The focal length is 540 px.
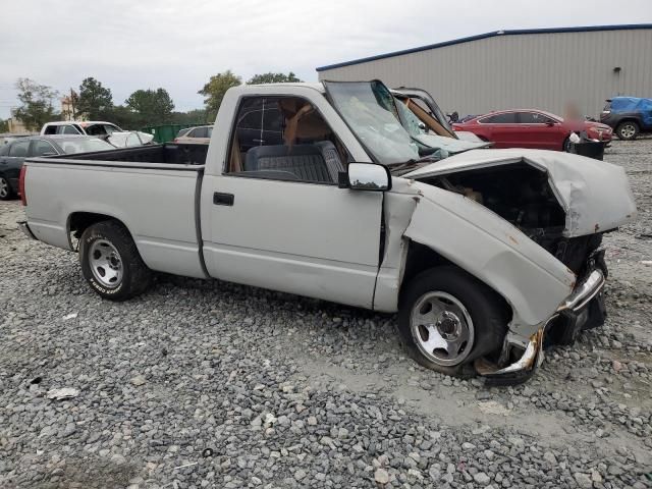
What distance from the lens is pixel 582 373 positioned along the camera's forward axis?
3.60 meters

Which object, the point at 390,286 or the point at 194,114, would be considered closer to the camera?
the point at 390,286

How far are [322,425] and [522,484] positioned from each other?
3.63 feet

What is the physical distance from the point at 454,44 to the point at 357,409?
31.2m

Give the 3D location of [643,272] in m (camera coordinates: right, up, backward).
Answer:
(3.20, -0.28, -5.43)

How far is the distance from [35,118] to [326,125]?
52706mm

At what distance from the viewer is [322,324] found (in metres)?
4.45

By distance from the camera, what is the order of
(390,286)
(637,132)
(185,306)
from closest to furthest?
(390,286) → (185,306) → (637,132)

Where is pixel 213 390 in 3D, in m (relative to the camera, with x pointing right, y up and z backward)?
(-0.74, -0.96, -3.54)

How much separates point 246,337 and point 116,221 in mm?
1806

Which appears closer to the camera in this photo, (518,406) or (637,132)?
(518,406)

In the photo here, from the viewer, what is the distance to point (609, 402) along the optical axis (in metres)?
3.24

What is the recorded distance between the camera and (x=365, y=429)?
3.08 meters

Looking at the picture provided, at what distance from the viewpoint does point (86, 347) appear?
4250 millimetres

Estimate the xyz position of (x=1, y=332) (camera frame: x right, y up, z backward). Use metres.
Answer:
(-2.81, -0.76, -4.66)

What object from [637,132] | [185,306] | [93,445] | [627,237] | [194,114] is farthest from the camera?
[194,114]

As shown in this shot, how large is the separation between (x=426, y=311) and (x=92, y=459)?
86.9 inches

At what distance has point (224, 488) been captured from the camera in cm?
267

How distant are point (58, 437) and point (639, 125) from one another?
2220 centimetres

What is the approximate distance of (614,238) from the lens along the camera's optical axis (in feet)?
22.2

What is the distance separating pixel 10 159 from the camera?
12.7 metres

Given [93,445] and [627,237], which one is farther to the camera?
[627,237]

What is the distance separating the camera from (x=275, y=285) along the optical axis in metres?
4.16
